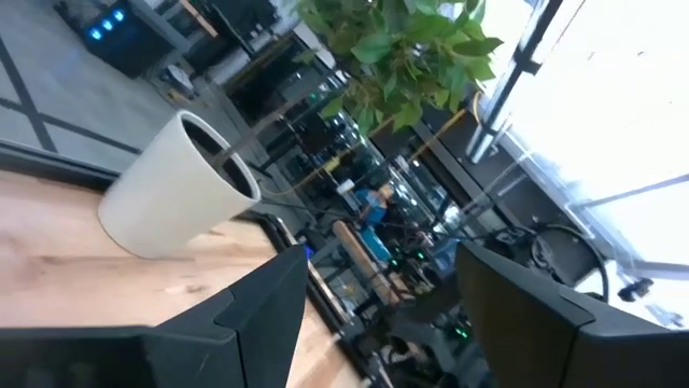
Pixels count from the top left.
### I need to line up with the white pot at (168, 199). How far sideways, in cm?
left by 20.0

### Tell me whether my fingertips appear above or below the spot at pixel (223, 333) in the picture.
above

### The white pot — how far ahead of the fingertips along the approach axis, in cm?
24.5

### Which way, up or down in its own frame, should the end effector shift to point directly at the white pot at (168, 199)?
down

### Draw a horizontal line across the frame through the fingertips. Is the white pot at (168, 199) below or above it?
above

